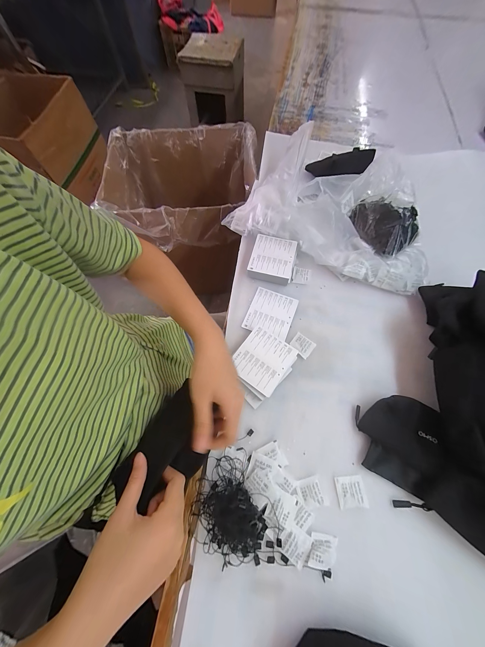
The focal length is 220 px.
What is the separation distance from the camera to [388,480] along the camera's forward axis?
34.1cm

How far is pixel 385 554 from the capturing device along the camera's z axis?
310 mm

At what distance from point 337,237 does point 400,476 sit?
0.43m

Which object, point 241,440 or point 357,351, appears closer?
point 241,440

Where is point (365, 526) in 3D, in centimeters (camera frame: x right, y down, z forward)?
(17.8, 29.4, 31.9)

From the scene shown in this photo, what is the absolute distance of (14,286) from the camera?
0.18 metres

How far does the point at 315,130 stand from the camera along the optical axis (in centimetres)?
72.2

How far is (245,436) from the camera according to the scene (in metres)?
0.36

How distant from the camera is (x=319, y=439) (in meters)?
0.37

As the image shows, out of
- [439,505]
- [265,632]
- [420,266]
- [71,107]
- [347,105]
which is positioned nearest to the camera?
[265,632]

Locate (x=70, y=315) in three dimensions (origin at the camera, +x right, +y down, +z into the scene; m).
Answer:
(-0.172, -0.008, 0.220)

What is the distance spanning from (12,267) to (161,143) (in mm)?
1153

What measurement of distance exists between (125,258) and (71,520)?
34.4 centimetres

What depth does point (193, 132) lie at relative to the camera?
3.245 feet

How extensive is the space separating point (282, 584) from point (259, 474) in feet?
0.43

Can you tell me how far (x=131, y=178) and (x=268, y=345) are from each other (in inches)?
46.76

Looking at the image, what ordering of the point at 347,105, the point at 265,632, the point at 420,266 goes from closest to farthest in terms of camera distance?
1. the point at 265,632
2. the point at 420,266
3. the point at 347,105

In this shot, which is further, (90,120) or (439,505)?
(90,120)

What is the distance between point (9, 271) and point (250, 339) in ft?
1.03

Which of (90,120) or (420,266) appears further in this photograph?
(90,120)

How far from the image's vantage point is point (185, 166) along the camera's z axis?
1.11 metres

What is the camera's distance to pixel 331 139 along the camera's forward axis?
0.69 m

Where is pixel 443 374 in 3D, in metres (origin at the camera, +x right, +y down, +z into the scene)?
(0.332, 0.085, 0.365)
